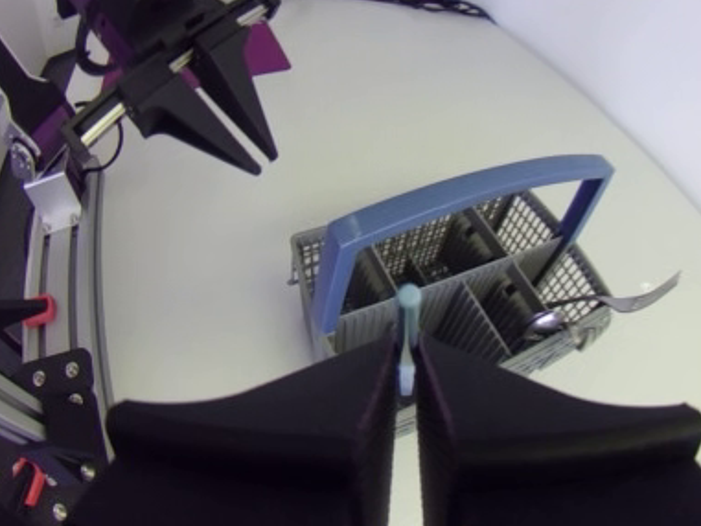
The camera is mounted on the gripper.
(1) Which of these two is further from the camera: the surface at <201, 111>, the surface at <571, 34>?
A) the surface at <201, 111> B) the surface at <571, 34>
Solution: B
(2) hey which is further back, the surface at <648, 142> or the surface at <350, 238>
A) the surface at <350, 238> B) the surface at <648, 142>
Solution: B
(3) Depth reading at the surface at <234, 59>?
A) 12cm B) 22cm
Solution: B
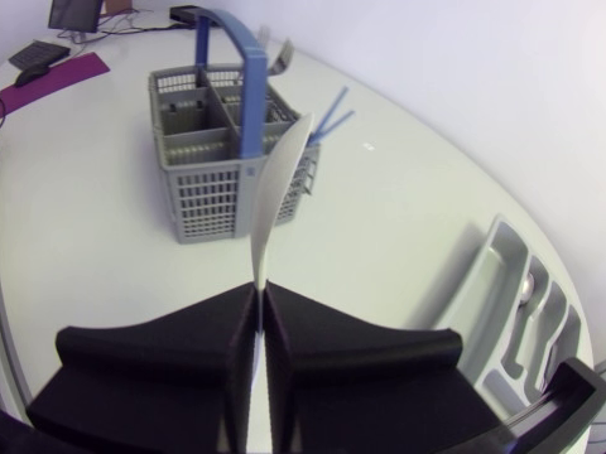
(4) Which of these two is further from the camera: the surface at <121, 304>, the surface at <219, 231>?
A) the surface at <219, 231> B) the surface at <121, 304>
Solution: A
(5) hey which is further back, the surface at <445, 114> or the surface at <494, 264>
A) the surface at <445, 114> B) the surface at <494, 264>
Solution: A
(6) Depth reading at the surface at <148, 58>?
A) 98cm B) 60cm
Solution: B
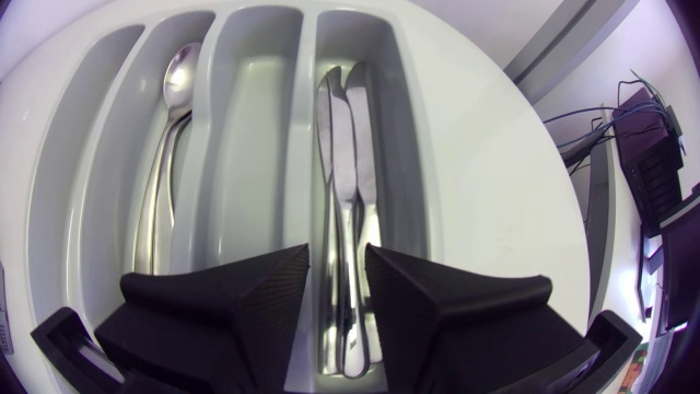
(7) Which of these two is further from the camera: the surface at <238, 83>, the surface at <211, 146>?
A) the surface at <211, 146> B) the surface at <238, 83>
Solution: B
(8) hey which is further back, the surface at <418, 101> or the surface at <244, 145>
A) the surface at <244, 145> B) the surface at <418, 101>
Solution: A
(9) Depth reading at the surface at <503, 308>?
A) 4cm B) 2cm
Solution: A
